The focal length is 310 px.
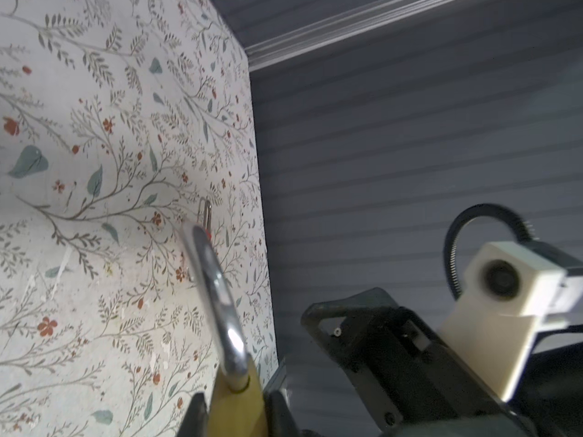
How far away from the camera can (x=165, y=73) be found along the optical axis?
39.5 centimetres

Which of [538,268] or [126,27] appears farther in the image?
[126,27]

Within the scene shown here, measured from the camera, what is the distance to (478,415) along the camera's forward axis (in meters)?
0.190

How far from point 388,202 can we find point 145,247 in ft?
1.873

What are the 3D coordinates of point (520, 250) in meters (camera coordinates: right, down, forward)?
(0.121, 0.017, 0.194)

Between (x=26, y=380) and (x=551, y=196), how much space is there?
0.844m

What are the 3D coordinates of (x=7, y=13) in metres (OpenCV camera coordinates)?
(-0.206, -0.140, 0.196)

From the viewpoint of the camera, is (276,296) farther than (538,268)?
Yes

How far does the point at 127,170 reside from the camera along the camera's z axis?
0.985ft

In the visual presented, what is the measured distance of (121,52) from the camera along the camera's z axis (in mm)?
315

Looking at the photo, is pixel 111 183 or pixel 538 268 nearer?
pixel 538 268

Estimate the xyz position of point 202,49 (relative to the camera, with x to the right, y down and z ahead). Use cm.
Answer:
(-15.3, -26.7, 51.5)

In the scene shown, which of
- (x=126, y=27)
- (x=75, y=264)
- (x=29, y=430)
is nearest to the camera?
(x=29, y=430)

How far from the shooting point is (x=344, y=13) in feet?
2.468

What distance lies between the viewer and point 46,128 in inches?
8.46

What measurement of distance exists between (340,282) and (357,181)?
0.224m

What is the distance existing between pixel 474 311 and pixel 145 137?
1.109 feet

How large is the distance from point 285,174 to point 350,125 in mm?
183

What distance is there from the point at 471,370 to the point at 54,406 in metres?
0.284

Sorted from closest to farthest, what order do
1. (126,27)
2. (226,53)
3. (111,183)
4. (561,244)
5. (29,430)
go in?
(29,430) → (111,183) → (126,27) → (226,53) → (561,244)

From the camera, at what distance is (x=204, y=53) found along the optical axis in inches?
20.41

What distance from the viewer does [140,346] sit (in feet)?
0.943

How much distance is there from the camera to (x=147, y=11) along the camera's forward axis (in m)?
0.370
